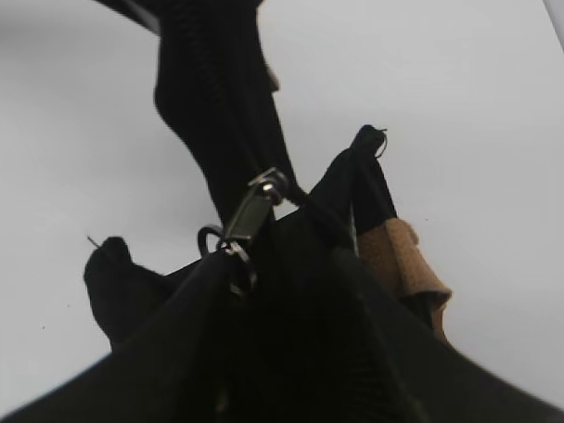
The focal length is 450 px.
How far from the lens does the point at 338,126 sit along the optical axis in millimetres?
367

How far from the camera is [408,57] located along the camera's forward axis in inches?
15.65

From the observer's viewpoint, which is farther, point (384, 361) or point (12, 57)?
point (12, 57)

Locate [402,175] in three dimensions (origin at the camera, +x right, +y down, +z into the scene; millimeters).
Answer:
(95, -28, 358)

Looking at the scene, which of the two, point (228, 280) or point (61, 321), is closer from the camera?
point (228, 280)

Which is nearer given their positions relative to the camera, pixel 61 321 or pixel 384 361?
pixel 384 361

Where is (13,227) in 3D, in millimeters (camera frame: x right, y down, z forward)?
(-183, 11, 315)

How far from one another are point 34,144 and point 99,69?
0.078m

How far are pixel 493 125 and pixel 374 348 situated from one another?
14.12 inches

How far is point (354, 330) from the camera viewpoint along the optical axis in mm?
94

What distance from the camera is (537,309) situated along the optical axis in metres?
0.337

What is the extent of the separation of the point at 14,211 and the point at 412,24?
1.178ft

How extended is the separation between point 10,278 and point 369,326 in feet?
0.965

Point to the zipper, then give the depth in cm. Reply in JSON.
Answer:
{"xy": [251, 212], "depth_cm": 11.3}

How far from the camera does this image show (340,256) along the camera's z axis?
0.375 feet

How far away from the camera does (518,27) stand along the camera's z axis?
42.2 centimetres

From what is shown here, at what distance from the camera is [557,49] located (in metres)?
0.420

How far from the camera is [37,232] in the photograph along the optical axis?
0.316 m
